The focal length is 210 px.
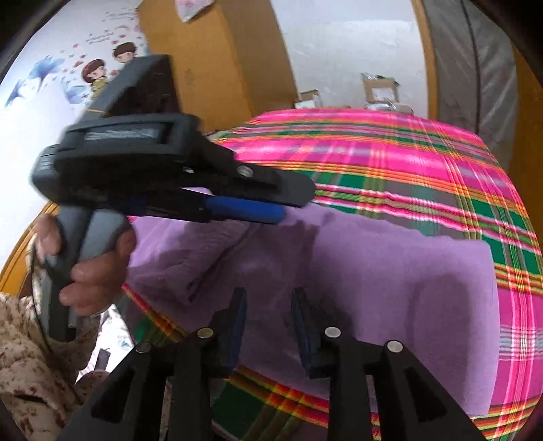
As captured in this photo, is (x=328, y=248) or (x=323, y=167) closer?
(x=328, y=248)

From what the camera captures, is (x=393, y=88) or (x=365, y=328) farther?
(x=393, y=88)

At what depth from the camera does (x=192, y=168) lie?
0.080 meters

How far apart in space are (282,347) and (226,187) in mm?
105

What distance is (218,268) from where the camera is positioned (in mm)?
180

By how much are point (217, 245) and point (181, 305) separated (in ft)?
0.212

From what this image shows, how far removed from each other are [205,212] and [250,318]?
0.284ft

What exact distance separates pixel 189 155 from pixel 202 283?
0.127 m

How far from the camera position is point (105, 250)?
0.091 m

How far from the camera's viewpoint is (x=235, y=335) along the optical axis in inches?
3.20

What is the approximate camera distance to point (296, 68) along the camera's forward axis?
1142mm

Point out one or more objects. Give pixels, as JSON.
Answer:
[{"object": "soft purple garment", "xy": [390, 288]}]

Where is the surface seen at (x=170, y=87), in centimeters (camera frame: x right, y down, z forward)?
(-7.6, -11.6, 11.4)

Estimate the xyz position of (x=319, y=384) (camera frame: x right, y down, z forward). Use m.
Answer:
(0.030, 0.089, 0.101)

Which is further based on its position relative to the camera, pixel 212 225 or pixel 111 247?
pixel 212 225

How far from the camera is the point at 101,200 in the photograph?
92mm

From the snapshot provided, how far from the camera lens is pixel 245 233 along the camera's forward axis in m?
0.201

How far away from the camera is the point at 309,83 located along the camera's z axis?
1.203 metres
